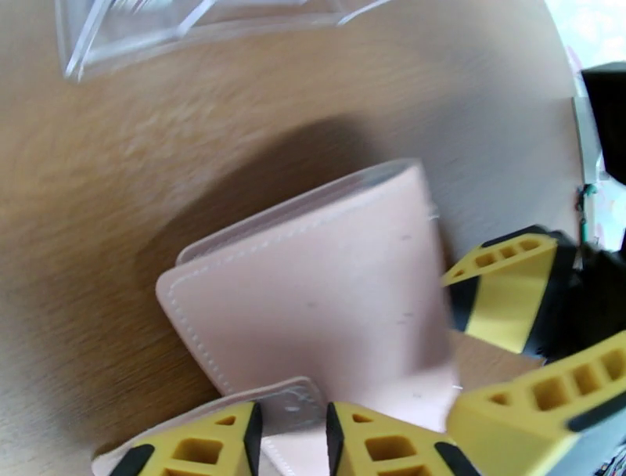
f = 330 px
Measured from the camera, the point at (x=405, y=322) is 3.8 inches away.
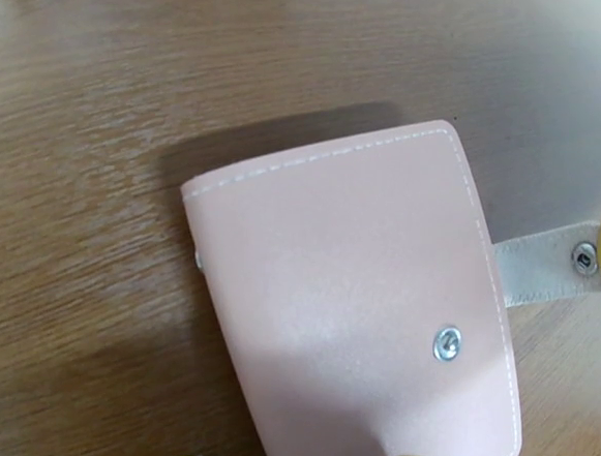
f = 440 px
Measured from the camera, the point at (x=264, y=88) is 4.4 inches away.
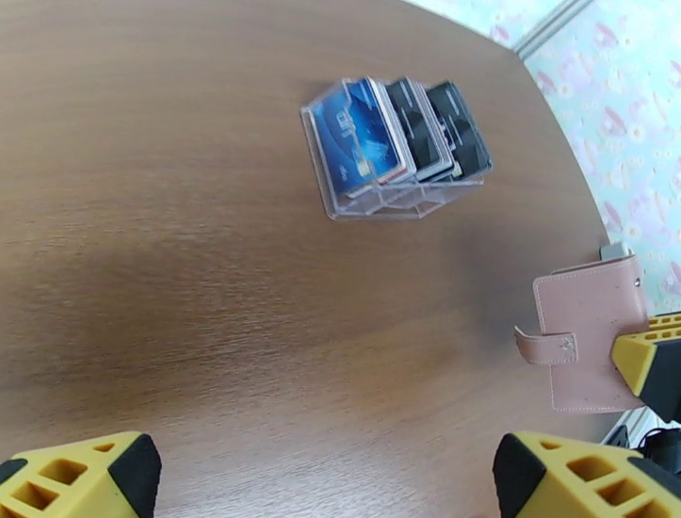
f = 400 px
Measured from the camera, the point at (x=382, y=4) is 18.7 inches away.
